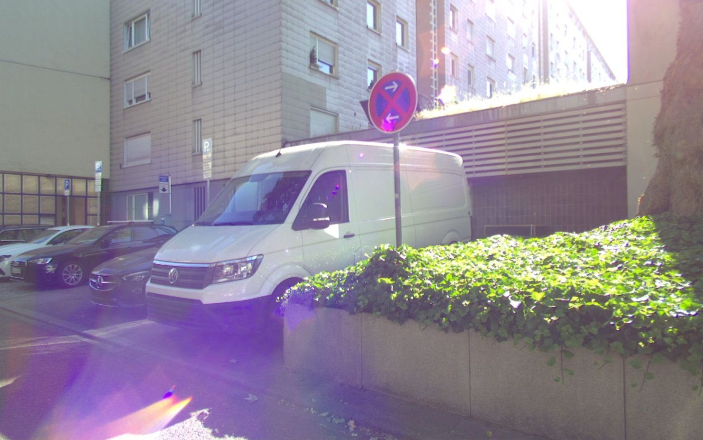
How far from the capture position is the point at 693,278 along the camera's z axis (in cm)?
367

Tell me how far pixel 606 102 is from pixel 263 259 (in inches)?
356

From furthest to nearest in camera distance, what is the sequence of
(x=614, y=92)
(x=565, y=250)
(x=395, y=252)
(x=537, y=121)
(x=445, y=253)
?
(x=537, y=121), (x=614, y=92), (x=395, y=252), (x=445, y=253), (x=565, y=250)

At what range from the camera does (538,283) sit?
369cm

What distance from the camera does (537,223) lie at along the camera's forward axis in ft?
40.9

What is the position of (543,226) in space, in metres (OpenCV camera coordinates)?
(4.75, 0.15, 12.33)

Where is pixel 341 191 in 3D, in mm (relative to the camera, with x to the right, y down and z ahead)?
(-145, -380, 6469)

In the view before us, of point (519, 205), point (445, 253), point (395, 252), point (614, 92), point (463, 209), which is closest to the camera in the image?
point (445, 253)

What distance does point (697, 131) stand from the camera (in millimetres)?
5889

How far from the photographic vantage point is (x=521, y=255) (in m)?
4.84

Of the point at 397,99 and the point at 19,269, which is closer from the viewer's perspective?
the point at 397,99

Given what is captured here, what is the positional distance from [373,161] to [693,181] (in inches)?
153

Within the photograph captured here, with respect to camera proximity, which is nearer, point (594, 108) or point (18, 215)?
point (594, 108)

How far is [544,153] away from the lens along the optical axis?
12831 mm

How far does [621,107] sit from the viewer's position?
1118 centimetres

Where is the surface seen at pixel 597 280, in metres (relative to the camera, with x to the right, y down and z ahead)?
(1.77, 0.43, 3.63)

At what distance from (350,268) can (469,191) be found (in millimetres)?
5315

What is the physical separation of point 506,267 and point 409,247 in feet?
11.3

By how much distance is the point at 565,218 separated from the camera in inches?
476

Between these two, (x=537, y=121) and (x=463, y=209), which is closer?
(x=463, y=209)

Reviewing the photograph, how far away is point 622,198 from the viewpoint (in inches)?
450

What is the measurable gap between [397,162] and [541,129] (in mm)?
5445

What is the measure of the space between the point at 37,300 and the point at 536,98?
11728 mm
